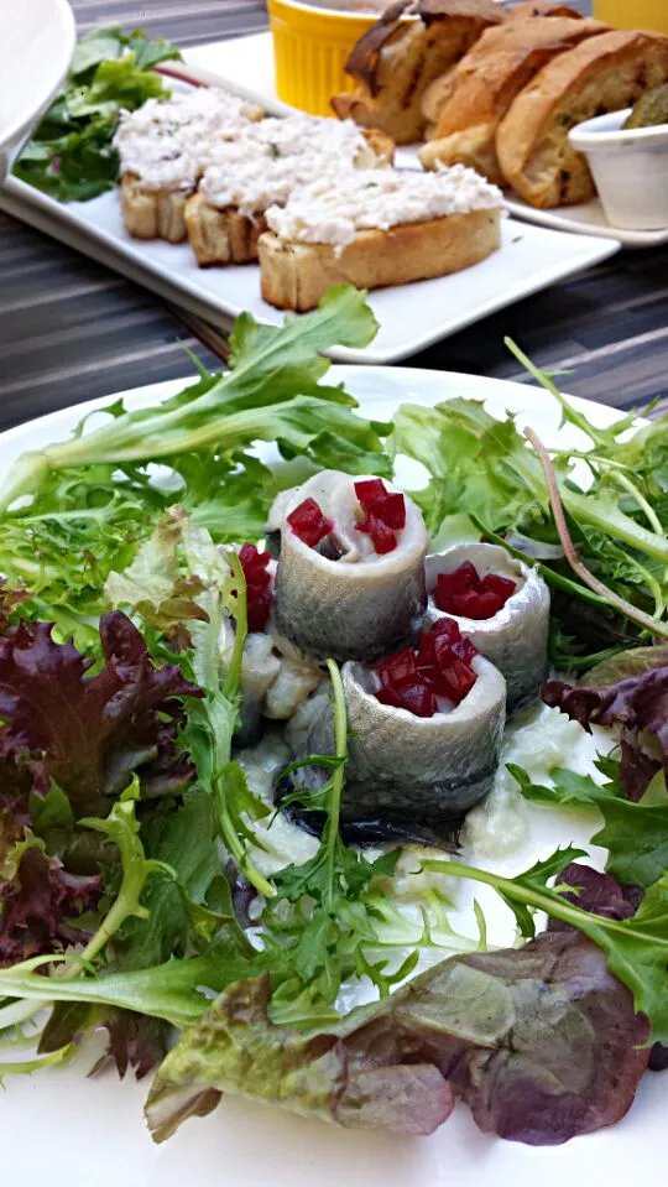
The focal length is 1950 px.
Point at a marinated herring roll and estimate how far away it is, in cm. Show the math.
Position in the image: (416, 738)
Endpoints: (297, 785), (505, 683)
Size in pixels = √((505 − 297)² + (785 − 683)²) = 232 px
Real size ≈ 5.5 cm
Distance = focal length × real size / size in pixels = 1950 × 5.5 / 232 = 46.2 cm
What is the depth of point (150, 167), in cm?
73.7
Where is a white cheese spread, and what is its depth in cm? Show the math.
Position in the image: (377, 202)
Endpoints: (269, 219), (496, 187)
Size in pixels = √((496 − 269)² + (219 − 187)²) = 229 px
Real size ≈ 8.1 cm
Distance = focal length × real size / size in pixels = 1950 × 8.1 / 229 = 69.0 cm
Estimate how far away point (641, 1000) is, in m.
0.407
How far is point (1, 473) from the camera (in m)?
0.554
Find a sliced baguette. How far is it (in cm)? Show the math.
Position in the image: (375, 256)
Endpoints: (261, 281), (499, 234)
Size in pixels = √((499 − 261)² + (281 − 234)²) = 243 px
Real size ≈ 8.4 cm
Distance = focal length × real size / size in pixels = 1950 × 8.4 / 243 = 67.4 cm
